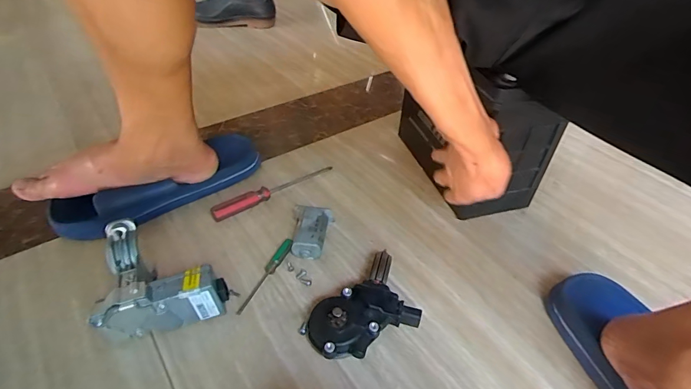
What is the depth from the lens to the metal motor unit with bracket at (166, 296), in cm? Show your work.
Edges: (108, 294), (238, 294)
True size parallel to the image plane: about 13.9 cm
Size in pixels = 238 - 108 = 130 px
Focal length: about 400 px
Distance = focal length * true size / size in pixels = 400 * 13.9 / 130 = 42.8 cm
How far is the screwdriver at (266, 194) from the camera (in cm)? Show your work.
Edges: (212, 216), (332, 166)
True size parallel to the image plane: about 19.4 cm
Size in pixels = sqrt((332 - 212)^2 + (216 - 166)^2) = 130 px
Distance = focal length * true size / size in pixels = 400 * 19.4 / 130 = 59.7 cm
